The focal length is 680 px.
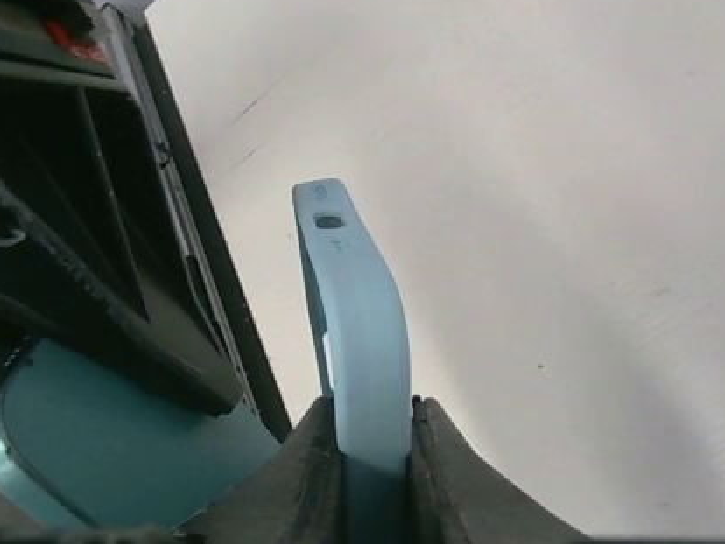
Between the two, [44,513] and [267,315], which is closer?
[44,513]

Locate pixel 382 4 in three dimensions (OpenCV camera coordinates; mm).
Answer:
(15, -190, 501)

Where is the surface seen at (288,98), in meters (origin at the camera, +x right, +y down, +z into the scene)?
(-0.056, -0.130, 0.527)

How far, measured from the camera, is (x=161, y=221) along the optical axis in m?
0.158

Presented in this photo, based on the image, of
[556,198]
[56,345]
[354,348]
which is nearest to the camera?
[354,348]

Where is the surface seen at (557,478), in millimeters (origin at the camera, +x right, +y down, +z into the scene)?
(97, 102, 328)

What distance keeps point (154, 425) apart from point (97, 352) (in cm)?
2.0

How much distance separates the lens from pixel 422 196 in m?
0.429

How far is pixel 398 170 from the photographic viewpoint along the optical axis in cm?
44.6

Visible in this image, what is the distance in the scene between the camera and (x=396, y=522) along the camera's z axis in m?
0.100

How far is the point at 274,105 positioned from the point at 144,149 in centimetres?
39.1

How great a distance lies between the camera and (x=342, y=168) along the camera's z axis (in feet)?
1.556

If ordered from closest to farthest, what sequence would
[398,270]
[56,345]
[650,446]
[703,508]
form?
1. [56,345]
2. [703,508]
3. [650,446]
4. [398,270]

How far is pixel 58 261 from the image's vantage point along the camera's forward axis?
0.375 feet

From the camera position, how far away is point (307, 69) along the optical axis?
1.721 ft

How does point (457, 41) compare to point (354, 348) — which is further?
point (457, 41)

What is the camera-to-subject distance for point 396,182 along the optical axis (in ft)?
1.456

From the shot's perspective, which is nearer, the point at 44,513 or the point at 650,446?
the point at 44,513

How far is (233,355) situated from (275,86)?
0.693ft

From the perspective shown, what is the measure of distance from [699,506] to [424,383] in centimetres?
15.6

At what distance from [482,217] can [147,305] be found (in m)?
0.284

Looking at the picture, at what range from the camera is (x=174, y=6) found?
655mm
